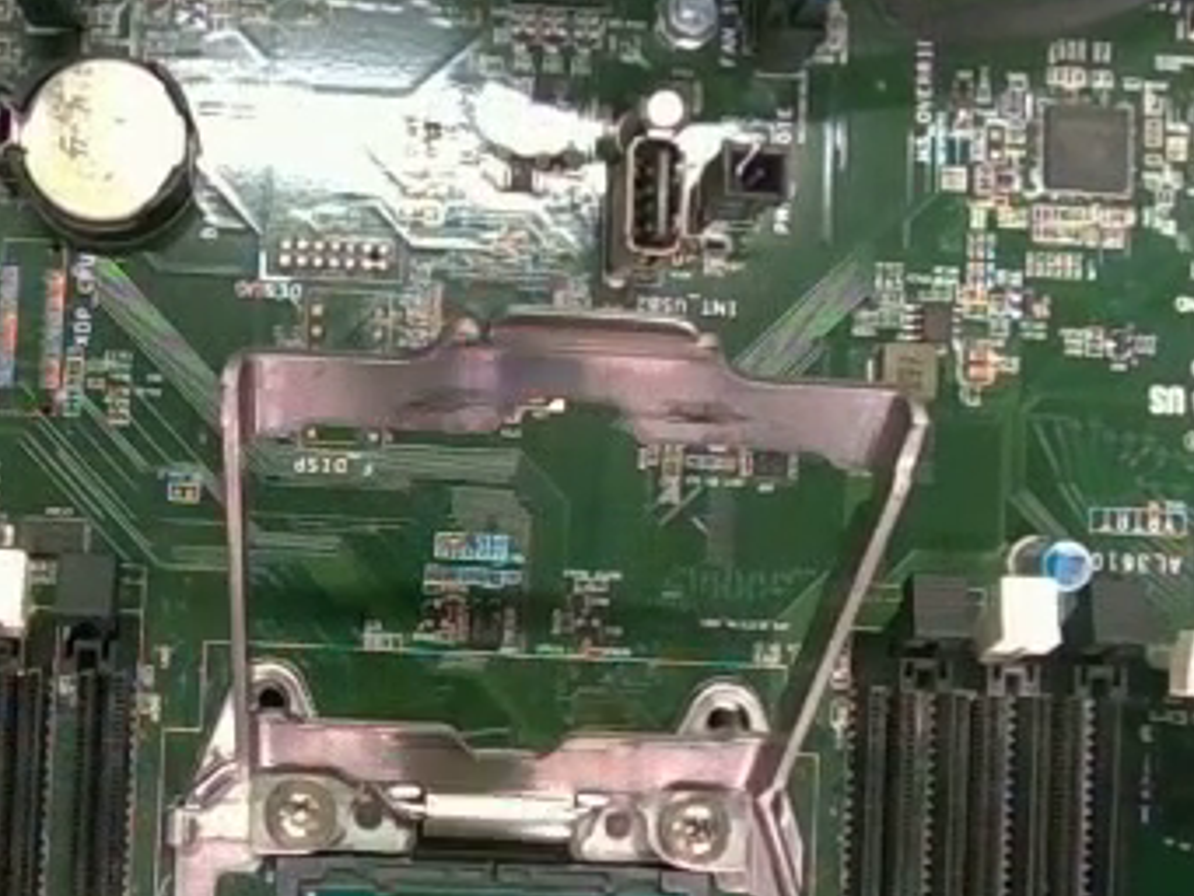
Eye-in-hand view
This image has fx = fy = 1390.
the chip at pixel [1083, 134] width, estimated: 1.2 centimetres.
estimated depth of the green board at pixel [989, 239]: 17.7 centimetres.
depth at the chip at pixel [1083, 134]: 17.8 centimetres.
